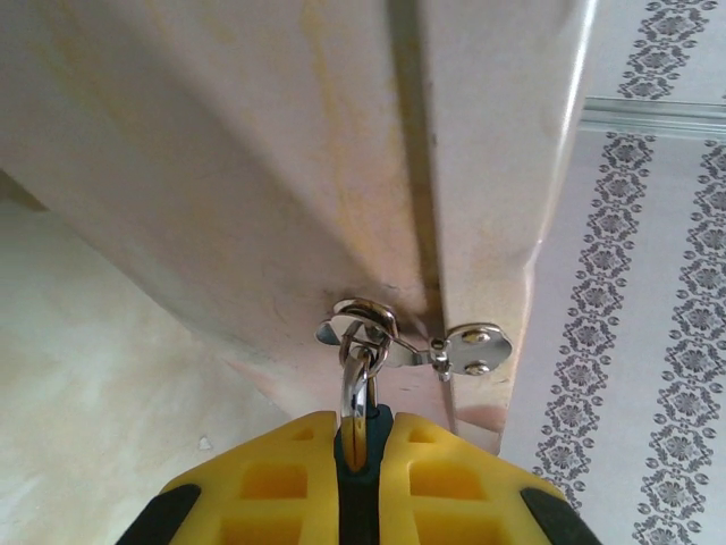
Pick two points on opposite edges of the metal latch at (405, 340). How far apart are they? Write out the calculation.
Physical size ≈ 3.5 cm
Edges: (321, 324), (504, 359)
Apparent size = sqrt((504 - 321)^2 + (359 - 324)^2) = 186 px
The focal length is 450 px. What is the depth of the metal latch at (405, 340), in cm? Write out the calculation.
Distance from the camera = focal length * physical size / apparent size = 450 * 3.5 / 186 = 8.5 cm
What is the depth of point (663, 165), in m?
0.683
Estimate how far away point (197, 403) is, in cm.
18.5
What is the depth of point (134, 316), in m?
0.146
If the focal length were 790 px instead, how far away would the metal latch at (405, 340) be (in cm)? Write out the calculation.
Distance from the camera = focal length * physical size / apparent size = 790 * 3.5 / 186 = 14.9 cm
